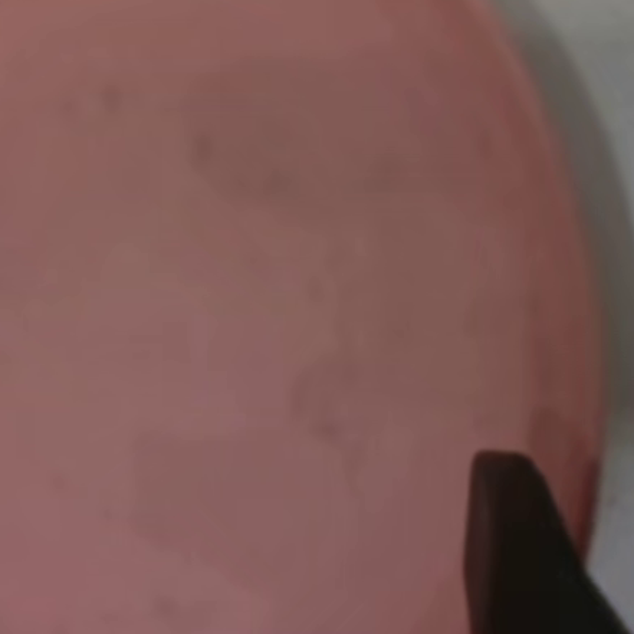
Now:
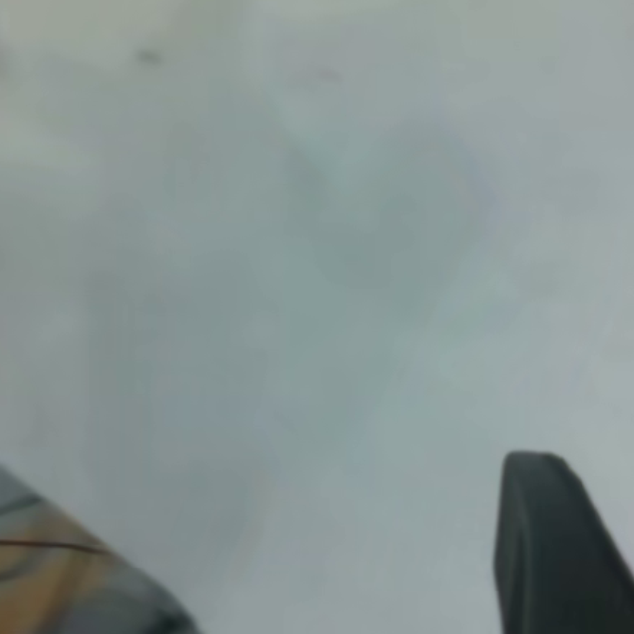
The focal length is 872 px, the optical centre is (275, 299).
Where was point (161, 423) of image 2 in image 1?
out of view
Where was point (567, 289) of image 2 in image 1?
out of view
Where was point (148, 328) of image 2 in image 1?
out of view
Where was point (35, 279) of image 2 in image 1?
out of view
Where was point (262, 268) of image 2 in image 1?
out of view
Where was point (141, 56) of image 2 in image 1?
out of view
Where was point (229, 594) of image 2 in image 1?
out of view
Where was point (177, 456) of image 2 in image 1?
out of view
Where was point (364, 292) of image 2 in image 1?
out of view
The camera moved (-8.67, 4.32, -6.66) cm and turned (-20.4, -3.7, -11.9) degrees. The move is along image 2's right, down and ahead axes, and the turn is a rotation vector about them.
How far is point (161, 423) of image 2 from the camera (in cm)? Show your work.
Match in image 1: out of view, so can't triangulate
Depth: about 38.5 cm
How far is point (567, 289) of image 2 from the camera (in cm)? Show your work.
Match in image 1: out of view, so can't triangulate
Depth: about 26.3 cm
